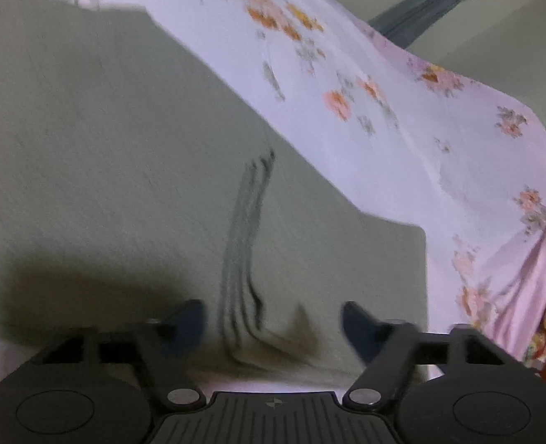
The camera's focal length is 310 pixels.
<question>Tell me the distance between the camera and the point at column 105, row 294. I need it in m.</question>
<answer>It's 0.128 meters away.</answer>
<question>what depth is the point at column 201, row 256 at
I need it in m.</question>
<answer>0.170 meters from the camera.</answer>
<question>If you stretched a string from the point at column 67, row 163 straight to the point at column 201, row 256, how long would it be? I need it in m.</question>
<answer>Looks like 0.091 meters.</answer>
